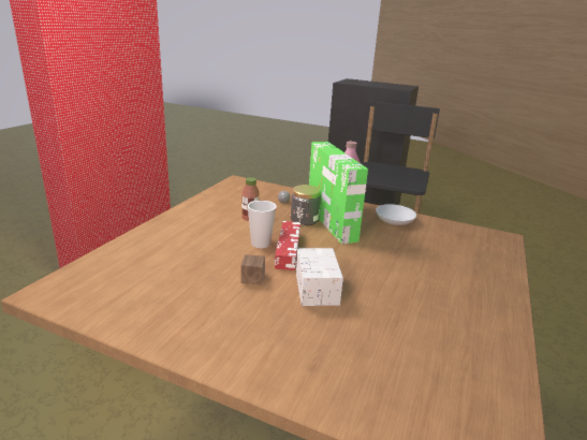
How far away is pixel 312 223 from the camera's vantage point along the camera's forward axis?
1.238 metres

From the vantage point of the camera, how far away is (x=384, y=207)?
1334 millimetres

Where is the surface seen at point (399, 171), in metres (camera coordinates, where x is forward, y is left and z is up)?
(2.711, -0.663, 0.305)

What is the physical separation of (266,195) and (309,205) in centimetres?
26.1

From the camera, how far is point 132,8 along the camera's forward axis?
2051 mm

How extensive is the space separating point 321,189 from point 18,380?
1.370 m

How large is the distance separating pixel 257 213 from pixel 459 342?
1.726 feet

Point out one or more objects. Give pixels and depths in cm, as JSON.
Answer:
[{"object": "cup", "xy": [261, 222], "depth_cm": 107.1}, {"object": "jar", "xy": [305, 204], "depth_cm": 120.7}, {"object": "box", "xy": [338, 190], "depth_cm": 113.4}]

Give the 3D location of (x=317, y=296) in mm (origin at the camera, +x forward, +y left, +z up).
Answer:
(892, -48, -156)

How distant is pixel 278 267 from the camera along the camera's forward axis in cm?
102.0

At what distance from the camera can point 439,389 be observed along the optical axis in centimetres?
71.6

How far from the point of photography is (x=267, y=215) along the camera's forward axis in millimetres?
1064

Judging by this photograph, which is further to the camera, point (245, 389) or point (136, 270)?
point (136, 270)

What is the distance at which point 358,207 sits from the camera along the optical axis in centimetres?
112.0

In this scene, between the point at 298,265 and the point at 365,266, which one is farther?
the point at 365,266

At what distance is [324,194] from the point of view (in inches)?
48.28

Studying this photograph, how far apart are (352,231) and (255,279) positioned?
32.0 cm

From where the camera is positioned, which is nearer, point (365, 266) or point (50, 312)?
point (50, 312)
